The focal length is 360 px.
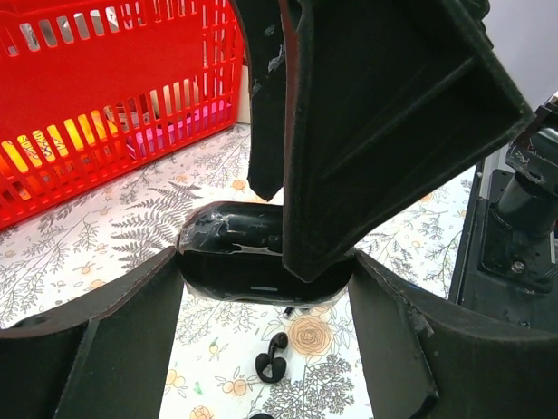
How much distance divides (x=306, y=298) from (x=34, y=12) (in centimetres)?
34.3

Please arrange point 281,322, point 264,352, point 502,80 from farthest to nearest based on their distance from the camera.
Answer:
point 281,322 > point 264,352 > point 502,80

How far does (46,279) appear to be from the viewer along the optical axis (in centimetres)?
36.2

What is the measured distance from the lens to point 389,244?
414mm

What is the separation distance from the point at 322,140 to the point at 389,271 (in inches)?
1.92

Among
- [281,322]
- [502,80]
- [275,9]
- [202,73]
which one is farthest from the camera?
[202,73]

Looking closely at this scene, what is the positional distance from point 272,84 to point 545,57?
597 mm

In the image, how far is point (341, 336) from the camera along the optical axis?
12.99 inches

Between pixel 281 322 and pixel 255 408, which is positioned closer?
pixel 255 408

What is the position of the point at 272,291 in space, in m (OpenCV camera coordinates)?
(-0.002, 0.029, 0.127)

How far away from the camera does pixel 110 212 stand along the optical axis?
1.426 feet

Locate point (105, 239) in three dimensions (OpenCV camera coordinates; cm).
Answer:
(-20.1, 3.5, 40.4)

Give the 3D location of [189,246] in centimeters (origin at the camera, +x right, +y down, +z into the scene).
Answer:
(-3.1, 1.3, 12.2)

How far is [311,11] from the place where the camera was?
0.08m

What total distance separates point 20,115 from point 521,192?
21.14 inches

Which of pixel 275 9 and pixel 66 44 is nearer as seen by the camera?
pixel 275 9

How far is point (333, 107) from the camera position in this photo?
9.7 cm

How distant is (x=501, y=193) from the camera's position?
18.58 inches

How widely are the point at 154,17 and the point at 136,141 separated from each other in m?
0.15

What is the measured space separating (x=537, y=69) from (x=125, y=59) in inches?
24.27

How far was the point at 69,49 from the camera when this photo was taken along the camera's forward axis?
340 millimetres

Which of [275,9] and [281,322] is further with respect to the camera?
[281,322]

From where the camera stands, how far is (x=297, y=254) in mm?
114
